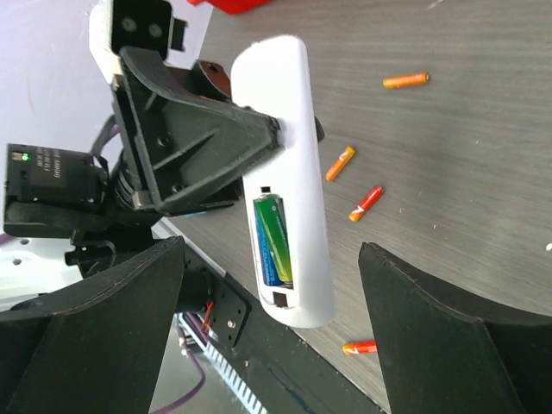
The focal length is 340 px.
1. Along the approach axis, how far is the green battery @ (267, 206) ahead of the jaws?
2 cm
2. The blue battery @ (271, 278) within 1.5 cm of the fingers' ends?
1: No 2: Yes
1: No
